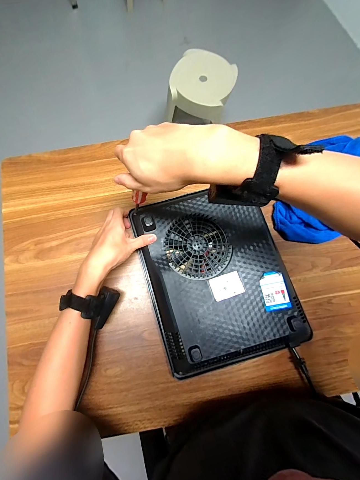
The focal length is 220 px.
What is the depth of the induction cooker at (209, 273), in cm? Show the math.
Edges: (197, 191), (244, 360)
Physical size ≈ 33.6 cm
Size in the image = √((244 - 197)² + (360 - 191)²) = 175 px
Distance = focal length × physical size / size in the image = 220 × 33.6 / 175 = 42.2 cm
